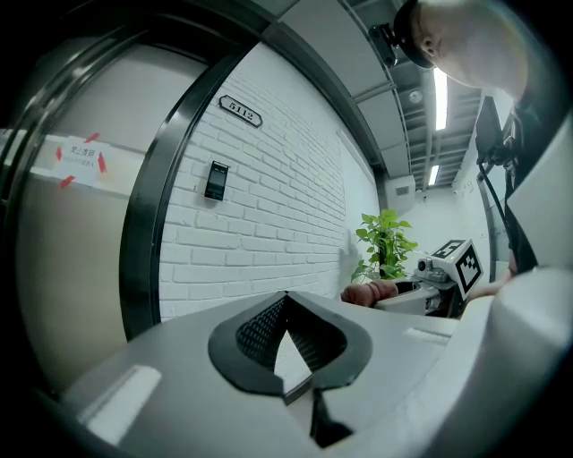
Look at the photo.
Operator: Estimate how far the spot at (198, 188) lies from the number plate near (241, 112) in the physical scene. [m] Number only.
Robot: 0.49
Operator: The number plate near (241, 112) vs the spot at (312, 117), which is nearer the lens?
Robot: number plate near (241, 112)
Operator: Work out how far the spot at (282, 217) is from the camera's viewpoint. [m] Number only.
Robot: 0.72
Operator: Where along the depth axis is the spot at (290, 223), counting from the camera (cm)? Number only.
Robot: 76
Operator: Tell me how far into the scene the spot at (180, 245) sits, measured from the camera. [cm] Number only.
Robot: 38
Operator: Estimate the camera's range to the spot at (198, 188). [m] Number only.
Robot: 0.44
